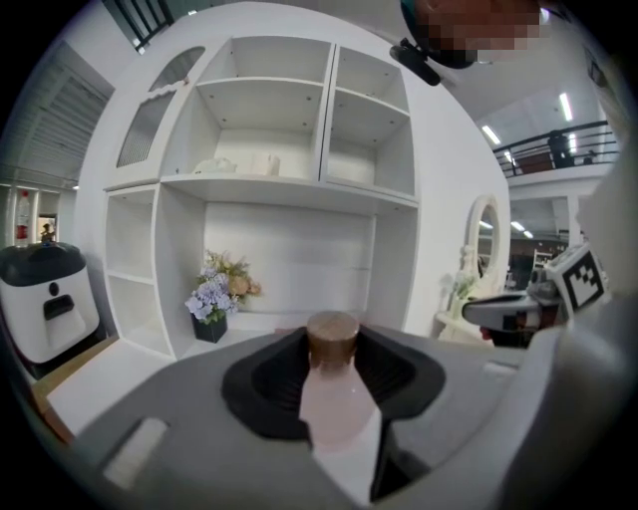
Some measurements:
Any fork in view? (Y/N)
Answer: N
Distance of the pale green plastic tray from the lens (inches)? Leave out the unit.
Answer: no pale green plastic tray in this image
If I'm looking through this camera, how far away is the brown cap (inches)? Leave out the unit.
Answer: 3.6
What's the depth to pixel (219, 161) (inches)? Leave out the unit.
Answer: 13.4
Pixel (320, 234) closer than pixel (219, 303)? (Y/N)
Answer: N
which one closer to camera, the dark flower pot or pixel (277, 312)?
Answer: dark flower pot
